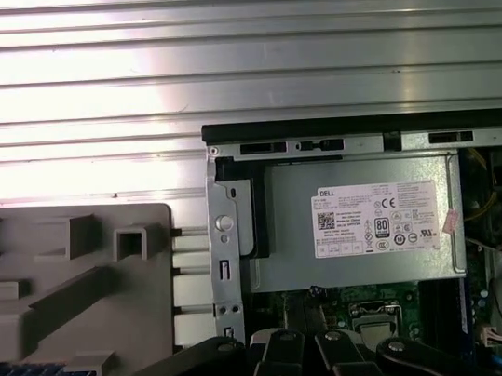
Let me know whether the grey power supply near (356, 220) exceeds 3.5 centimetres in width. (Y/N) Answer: Y.
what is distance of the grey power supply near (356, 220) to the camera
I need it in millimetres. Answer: 225
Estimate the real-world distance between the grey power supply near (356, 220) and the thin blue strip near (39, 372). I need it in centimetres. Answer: 34.8
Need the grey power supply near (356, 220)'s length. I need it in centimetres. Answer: 10.8
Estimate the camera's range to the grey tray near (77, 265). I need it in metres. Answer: 0.368
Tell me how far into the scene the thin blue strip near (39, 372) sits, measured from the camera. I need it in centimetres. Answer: 35.2
